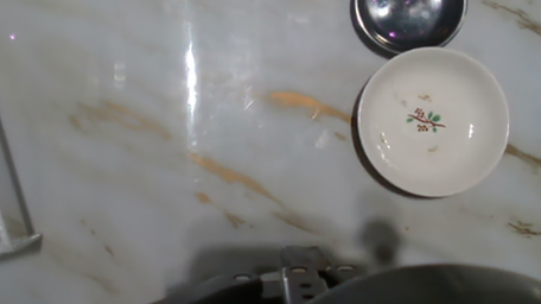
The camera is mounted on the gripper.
[request] Check whether the width of the plate at pixel [433, 108] is under 50 mm.
A. No B. Yes
[reply] A
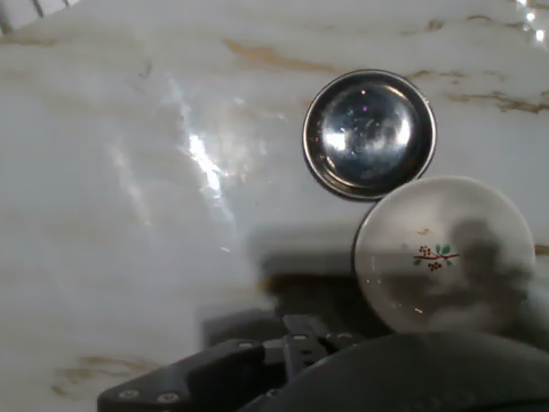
[request] Check whether the width of the shiny metal disc at pixel [371, 121] is under 100 mm.
A. Yes B. No
[reply] A
